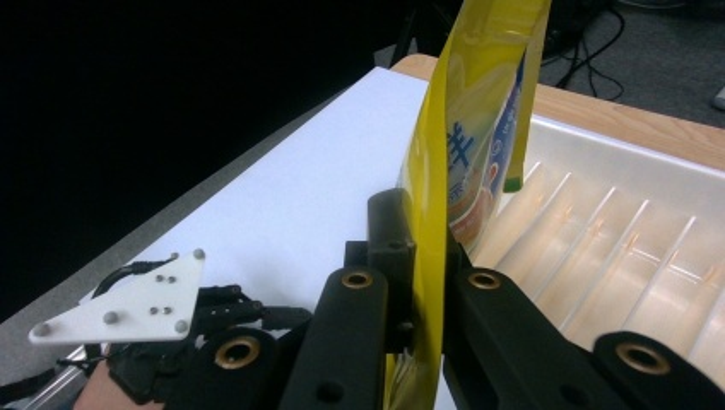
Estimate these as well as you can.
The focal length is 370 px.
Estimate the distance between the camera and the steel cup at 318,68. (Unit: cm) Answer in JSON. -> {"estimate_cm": null}
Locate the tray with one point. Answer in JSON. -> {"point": [616, 248]}
